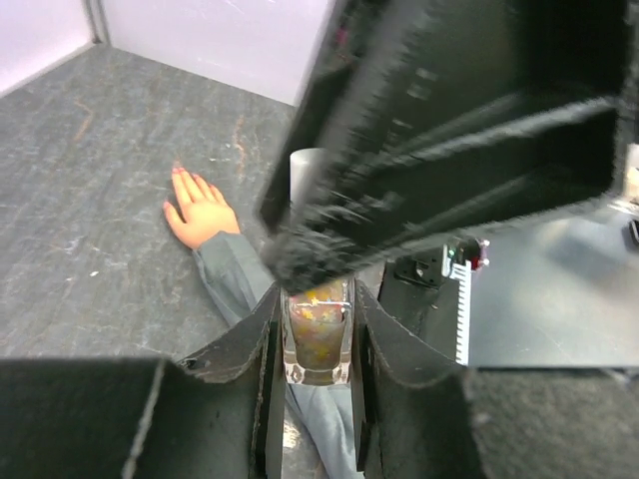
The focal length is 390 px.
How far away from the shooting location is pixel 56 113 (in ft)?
2.168

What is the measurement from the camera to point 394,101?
0.076 metres

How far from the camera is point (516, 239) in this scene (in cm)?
67.3

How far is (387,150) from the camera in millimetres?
81

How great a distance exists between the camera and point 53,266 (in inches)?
18.97

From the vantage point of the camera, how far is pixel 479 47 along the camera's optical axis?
0.240 ft

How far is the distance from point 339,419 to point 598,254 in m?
0.578

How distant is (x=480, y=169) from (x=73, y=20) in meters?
0.991

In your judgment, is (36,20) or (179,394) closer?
(179,394)

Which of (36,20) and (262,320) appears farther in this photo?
(36,20)

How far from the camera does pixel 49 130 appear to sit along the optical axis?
2.071 ft

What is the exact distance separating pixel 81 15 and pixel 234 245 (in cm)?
69.2

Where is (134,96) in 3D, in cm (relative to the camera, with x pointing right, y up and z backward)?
(-35.9, 27.2, -73.0)

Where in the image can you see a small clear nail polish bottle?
(318, 340)

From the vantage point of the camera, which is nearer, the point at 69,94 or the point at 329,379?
the point at 329,379

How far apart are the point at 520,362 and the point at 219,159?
1.814 feet

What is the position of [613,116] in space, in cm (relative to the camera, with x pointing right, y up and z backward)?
(6.0, 2.6, -8.0)

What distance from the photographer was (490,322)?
0.550 metres
